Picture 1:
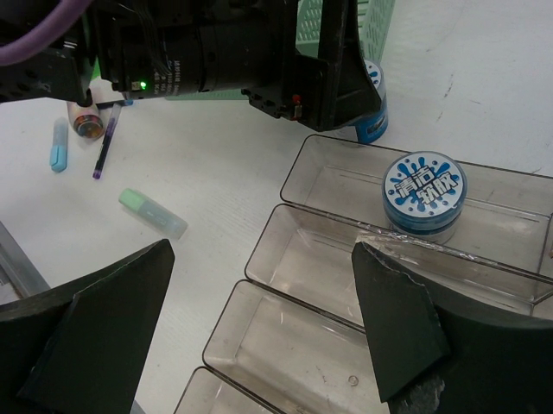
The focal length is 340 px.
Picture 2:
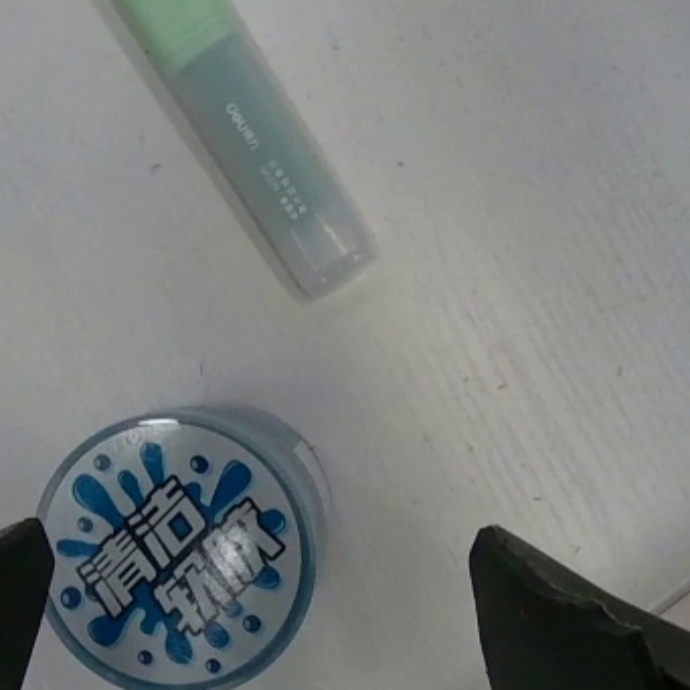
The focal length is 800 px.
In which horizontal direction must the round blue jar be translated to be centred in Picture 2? Right
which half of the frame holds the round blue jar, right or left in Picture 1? Right
